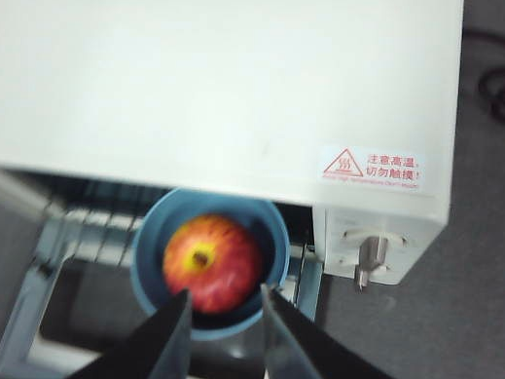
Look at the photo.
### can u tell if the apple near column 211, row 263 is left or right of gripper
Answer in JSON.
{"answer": "left"}

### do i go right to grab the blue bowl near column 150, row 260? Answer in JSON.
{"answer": false}

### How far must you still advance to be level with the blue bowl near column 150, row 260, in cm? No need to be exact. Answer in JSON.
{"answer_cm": 19}

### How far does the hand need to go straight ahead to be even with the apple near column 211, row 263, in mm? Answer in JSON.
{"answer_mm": 157}

